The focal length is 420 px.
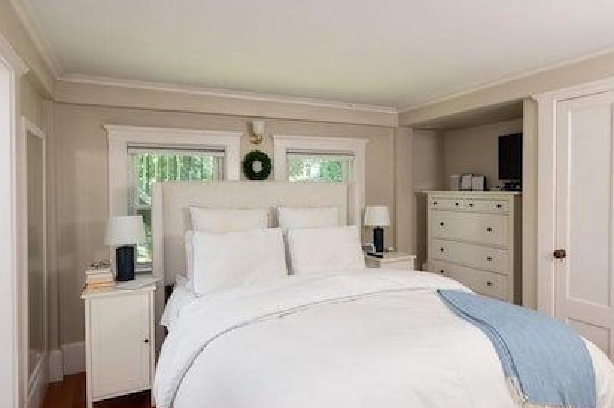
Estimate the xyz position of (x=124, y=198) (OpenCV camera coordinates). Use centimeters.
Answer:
(-151, -5, 350)

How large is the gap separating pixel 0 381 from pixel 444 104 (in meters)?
3.84

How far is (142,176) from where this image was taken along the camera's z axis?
11.9ft

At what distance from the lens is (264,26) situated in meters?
2.28

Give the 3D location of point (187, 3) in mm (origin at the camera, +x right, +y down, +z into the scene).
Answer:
(-581, -977, 2014)

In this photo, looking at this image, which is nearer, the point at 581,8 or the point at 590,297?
the point at 581,8

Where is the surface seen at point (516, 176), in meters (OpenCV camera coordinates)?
(1.97, -0.26, 3.85)

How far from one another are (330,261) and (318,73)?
4.75 ft

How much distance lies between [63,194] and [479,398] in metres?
3.21

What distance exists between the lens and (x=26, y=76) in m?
2.49

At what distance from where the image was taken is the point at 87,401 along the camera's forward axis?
2.73m

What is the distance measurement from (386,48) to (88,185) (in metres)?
2.54

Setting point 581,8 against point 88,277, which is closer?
point 581,8

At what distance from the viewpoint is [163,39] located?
2.49 meters

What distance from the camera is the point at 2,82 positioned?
2.10 meters

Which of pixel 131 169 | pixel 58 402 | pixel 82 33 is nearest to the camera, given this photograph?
pixel 82 33

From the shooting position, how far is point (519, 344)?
69.3 inches

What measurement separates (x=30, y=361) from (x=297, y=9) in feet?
8.88

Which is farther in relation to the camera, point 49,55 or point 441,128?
point 441,128

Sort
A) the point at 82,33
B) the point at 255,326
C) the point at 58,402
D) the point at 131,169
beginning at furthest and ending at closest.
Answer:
the point at 131,169 → the point at 58,402 → the point at 82,33 → the point at 255,326

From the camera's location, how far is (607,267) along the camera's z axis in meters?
2.72

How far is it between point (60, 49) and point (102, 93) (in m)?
0.69

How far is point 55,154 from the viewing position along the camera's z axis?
10.8 ft
